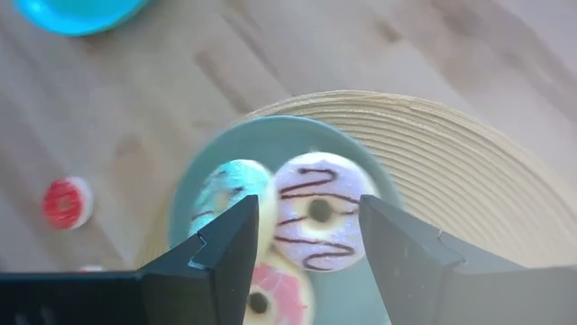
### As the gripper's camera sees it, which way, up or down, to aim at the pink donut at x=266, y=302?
down

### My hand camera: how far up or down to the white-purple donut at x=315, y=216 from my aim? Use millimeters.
down 53

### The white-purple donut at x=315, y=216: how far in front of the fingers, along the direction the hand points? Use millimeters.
85

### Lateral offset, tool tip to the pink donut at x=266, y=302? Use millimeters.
left 26

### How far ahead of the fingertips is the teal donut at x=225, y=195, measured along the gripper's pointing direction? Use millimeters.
82

